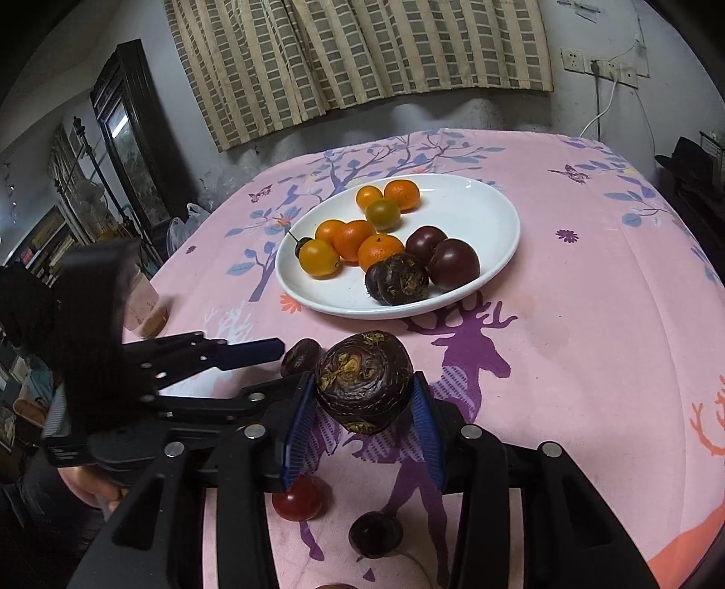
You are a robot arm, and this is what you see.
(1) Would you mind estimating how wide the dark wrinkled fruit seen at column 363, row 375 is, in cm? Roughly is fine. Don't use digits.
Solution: four centimetres
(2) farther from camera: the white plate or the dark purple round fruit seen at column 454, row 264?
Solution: the white plate
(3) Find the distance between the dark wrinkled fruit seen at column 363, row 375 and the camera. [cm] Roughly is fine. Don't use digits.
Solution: eleven centimetres
